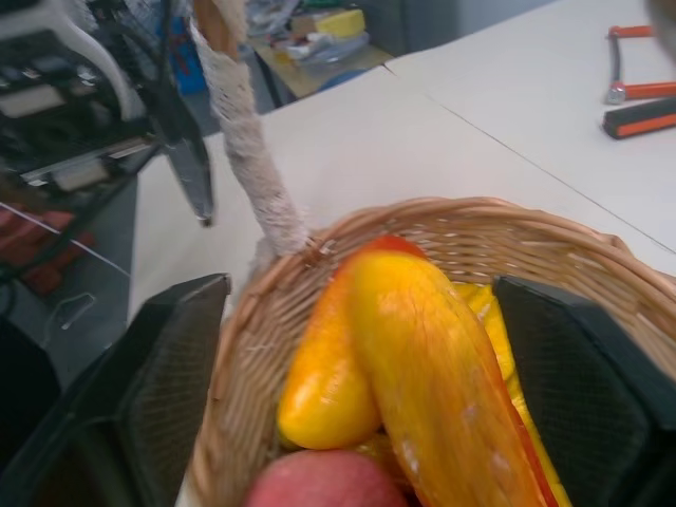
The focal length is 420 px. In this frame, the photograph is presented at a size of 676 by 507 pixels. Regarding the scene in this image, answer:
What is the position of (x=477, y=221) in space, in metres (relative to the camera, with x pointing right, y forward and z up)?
(0.075, 0.214, 0.016)

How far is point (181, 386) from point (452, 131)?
1.488 feet

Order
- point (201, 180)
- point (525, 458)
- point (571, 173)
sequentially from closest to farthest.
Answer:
point (525, 458)
point (201, 180)
point (571, 173)

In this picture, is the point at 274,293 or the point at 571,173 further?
the point at 571,173

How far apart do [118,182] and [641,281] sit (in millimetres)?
226

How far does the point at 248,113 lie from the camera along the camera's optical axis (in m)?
0.156

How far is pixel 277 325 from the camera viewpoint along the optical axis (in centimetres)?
21.8

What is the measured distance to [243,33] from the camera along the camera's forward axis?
137 millimetres

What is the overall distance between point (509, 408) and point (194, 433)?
97 millimetres

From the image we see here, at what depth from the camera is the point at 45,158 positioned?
0.524 feet

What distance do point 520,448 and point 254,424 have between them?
0.401 ft

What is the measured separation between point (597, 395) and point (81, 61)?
188 millimetres

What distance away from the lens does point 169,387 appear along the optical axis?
2.64 inches

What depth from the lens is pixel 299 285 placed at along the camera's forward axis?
223 mm

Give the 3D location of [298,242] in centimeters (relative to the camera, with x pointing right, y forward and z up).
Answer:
(-1.7, 21.1, 0.5)

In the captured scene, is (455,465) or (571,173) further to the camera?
(571,173)

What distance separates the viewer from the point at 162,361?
6.5 centimetres

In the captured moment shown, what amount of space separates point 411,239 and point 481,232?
0.037 m

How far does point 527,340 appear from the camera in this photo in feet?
0.285

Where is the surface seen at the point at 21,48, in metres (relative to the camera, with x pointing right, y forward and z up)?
(-0.109, 0.145, 0.072)

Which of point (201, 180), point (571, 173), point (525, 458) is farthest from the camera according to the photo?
point (571, 173)

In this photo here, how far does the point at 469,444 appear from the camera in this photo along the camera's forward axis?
4.90 inches
